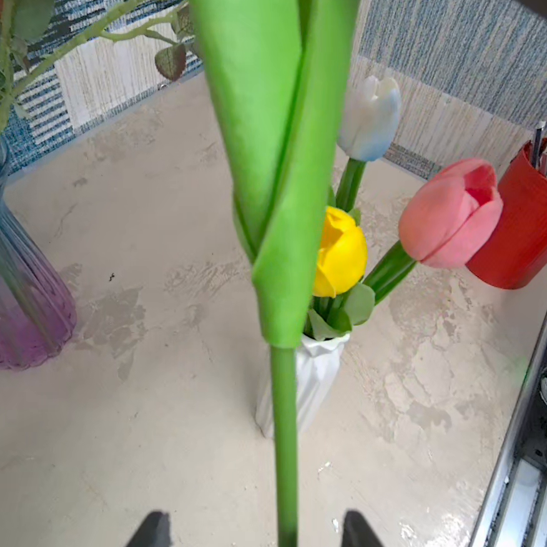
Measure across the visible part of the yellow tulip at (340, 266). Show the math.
Physical size ≈ 3.1 cm
Edges: (335, 296), (349, 215)
Size in the image = sqrt((349 - 335)^2 + (296 - 215)^2) = 82 px
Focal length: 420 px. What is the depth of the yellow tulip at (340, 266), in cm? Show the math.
Depth = focal length * physical size / size in the image = 420 * 3.1 / 82 = 15.9 cm
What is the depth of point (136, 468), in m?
0.408
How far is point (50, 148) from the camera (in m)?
0.682
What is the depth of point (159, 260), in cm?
55.8
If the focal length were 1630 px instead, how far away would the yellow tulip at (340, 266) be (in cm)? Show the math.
Depth = focal length * physical size / size in the image = 1630 * 3.1 / 82 = 61.6 cm
